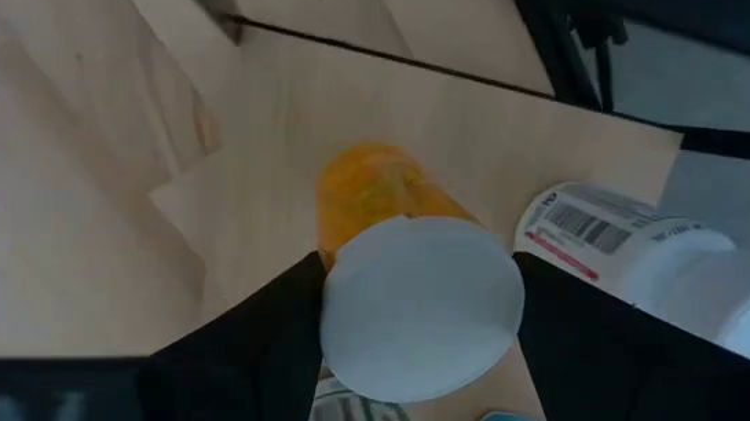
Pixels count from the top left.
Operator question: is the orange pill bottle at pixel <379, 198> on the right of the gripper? Nope
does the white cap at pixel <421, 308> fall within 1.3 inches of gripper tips Yep
